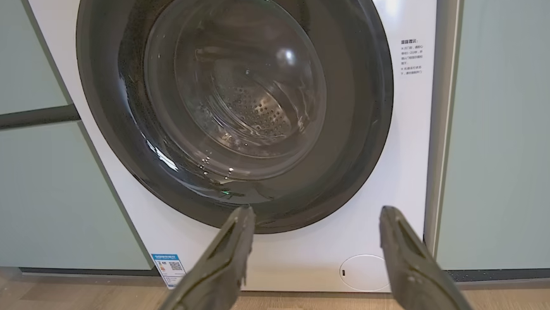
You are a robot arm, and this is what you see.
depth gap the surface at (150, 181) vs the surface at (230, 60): 8.1 cm
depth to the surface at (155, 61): 52.4 cm
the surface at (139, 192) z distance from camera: 64.5 cm
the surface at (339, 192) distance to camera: 50.6 cm
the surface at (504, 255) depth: 55.7 cm
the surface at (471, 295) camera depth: 62.5 cm
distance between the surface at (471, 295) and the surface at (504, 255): 13.0 cm
